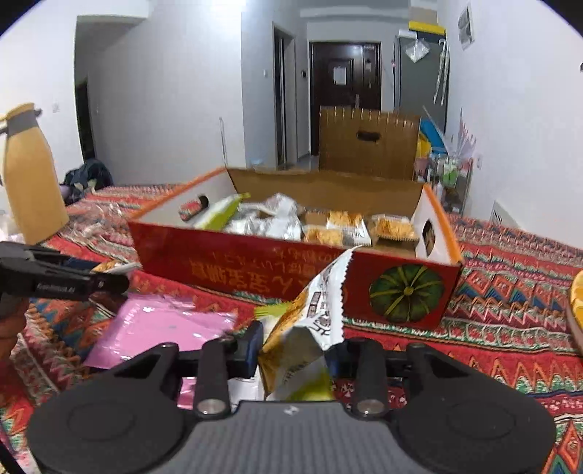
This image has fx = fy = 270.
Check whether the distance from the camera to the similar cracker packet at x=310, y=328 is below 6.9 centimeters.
No
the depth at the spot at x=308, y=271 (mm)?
Approximately 217 millimeters
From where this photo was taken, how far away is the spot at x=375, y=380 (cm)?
Approximately 6.8 centimeters
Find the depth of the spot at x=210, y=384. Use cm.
Approximately 6.5 centimeters
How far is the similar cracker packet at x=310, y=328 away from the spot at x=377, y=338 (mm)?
Approximately 137 millimeters
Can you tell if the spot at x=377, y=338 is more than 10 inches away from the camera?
No
